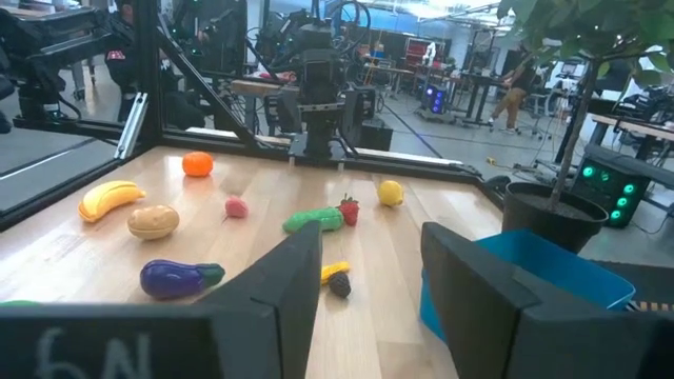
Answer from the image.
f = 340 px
**Find the distance between pixel (531, 32) and the camera.**
Roughly 16.9 inches from the viewpoint.

**Which object, pixel (190, 214) or pixel (139, 284), has more distance to the camera?**
I'd go with pixel (190, 214).

**Which one is more distant from the lens: pixel (295, 290) or pixel (46, 77)?**
That would be pixel (46, 77).

**Report the depth value at pixel (36, 267).**
Approximately 13.7 inches.

